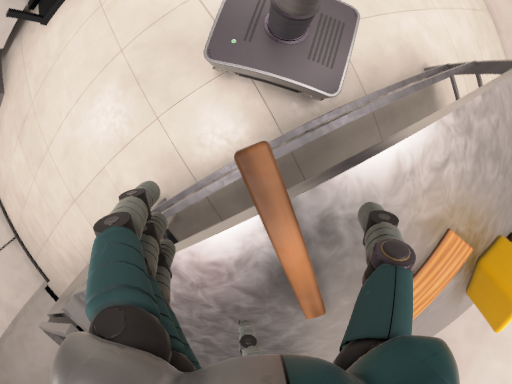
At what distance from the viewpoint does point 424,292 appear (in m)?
0.390

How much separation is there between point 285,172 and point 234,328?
0.922 metres

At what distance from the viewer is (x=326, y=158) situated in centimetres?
115.1

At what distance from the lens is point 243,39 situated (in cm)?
67.9

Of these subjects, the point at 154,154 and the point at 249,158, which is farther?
the point at 154,154

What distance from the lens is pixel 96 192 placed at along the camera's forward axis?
1256 millimetres

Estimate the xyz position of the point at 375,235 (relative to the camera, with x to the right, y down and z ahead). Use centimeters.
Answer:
(9.7, 3.5, 13.9)

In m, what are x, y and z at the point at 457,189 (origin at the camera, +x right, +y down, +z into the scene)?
(0.451, -0.006, 0.283)

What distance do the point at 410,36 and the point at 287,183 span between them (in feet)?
4.731

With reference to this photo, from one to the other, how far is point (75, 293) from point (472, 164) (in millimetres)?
1259

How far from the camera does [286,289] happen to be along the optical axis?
0.369 meters

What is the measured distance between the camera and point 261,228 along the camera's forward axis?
1.029ft

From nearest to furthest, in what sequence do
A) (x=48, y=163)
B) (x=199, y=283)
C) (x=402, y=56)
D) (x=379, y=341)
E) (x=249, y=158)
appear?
(x=379, y=341) < (x=249, y=158) < (x=199, y=283) < (x=402, y=56) < (x=48, y=163)

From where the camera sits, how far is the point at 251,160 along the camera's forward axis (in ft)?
0.820

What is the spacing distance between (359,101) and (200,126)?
0.871 meters

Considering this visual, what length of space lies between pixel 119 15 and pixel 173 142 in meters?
1.101

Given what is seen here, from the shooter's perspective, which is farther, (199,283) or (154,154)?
(154,154)

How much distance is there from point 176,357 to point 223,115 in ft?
3.727

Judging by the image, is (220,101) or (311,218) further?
(220,101)

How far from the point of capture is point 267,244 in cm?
32.5

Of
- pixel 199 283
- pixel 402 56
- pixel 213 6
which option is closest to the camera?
pixel 199 283

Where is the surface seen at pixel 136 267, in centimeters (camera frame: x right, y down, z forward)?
(-5.2, 3.3, 7.2)

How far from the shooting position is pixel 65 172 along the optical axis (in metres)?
1.190
